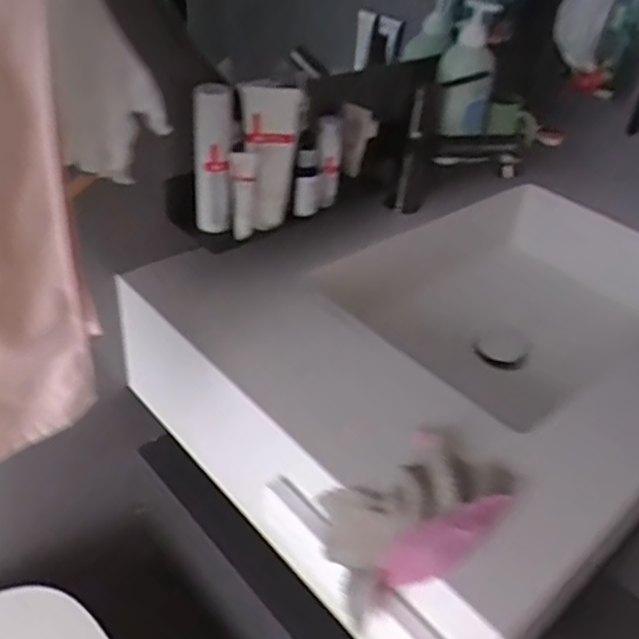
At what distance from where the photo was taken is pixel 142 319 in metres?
0.736

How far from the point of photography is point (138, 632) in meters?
1.030

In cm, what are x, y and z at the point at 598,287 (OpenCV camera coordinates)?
(45.4, -5.2, 105.1)

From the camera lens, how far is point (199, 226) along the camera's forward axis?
2.442ft

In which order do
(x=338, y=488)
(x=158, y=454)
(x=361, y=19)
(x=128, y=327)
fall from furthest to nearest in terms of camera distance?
(x=361, y=19)
(x=158, y=454)
(x=128, y=327)
(x=338, y=488)

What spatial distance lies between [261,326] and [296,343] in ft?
0.179

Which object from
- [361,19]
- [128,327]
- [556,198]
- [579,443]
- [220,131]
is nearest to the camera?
[220,131]

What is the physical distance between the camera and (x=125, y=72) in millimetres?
426

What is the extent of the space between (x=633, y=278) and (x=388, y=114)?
45.2 centimetres

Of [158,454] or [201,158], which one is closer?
[201,158]

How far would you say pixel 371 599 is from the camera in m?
0.521

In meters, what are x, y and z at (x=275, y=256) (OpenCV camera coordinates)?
(-0.057, -0.082, 0.835)

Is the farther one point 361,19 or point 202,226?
point 361,19

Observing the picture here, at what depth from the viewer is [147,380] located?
2.667 feet

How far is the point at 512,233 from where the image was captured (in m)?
1.070

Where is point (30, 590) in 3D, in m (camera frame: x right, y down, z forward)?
(-0.374, 0.351, 0.835)

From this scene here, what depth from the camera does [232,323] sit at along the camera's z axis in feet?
2.508

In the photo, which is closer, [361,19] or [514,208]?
[514,208]

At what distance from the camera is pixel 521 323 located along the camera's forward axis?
1.176 m

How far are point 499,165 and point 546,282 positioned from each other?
1.024ft

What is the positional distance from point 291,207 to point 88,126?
354mm

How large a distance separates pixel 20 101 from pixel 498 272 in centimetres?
90.2

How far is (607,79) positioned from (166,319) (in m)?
0.716
